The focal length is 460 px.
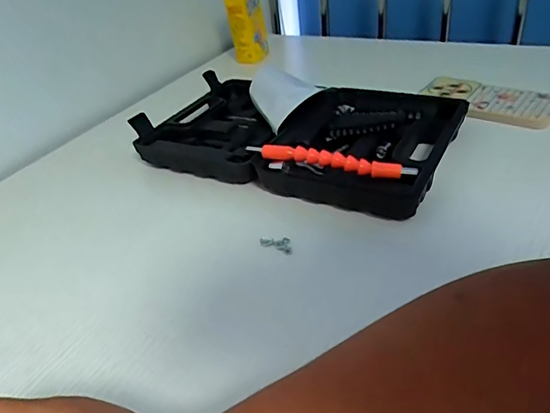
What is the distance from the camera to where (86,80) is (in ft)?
4.177

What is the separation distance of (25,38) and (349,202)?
1.142 m

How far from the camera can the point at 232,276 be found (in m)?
0.395

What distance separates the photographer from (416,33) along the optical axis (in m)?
0.912

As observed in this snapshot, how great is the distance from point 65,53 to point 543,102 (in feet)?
3.724

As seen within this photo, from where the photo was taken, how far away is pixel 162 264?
42.1 cm

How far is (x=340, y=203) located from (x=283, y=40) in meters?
0.740

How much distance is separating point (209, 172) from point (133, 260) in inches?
5.44

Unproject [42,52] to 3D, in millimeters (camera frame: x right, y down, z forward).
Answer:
(-618, -409, 1229)

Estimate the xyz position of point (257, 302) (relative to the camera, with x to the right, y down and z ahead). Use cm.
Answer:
(-1.4, 7.7, 36.9)

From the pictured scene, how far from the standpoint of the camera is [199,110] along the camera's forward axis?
680mm

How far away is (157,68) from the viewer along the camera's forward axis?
1149 mm

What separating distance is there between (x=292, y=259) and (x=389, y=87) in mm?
919

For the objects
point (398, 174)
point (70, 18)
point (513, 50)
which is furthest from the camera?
point (70, 18)

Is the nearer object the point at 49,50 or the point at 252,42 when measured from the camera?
the point at 252,42

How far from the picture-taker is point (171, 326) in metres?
0.359

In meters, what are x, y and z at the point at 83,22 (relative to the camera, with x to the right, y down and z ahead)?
(-0.471, -0.453, 1.143)

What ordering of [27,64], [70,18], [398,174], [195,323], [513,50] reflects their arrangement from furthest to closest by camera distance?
[27,64] > [70,18] > [513,50] > [398,174] > [195,323]

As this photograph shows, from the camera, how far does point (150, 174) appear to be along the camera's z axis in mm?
546

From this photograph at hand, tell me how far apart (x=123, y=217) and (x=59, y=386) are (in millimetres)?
188

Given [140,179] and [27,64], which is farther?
[27,64]

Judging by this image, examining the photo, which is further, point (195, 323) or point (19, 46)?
point (19, 46)

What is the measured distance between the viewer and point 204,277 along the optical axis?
400 millimetres
